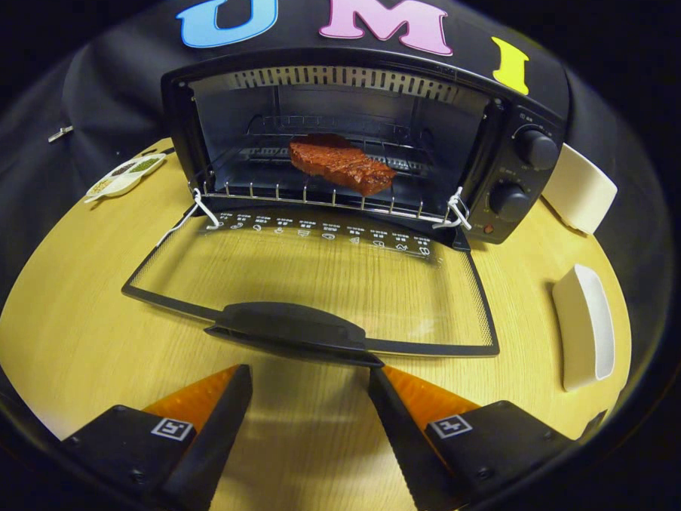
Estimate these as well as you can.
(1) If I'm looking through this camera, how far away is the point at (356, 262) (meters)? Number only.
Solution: 0.209
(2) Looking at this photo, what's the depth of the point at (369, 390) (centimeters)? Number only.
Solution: 13.1
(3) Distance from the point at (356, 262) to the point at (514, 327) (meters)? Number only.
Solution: 0.166
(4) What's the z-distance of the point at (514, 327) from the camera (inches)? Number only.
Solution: 6.9
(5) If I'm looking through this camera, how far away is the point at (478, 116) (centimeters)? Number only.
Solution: 13.3
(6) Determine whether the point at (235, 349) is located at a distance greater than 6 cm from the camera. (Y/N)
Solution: Y
